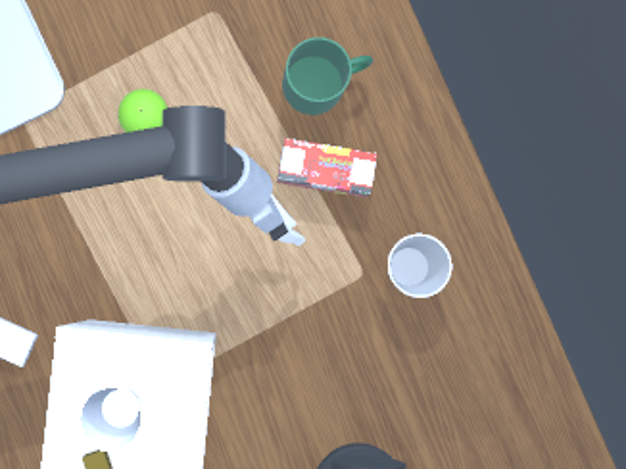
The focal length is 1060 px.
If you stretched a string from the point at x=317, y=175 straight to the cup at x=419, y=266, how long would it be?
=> 0.19 meters
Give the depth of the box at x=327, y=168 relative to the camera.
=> 1.42 meters
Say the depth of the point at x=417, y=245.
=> 1.46 meters
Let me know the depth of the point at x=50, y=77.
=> 1.46 meters
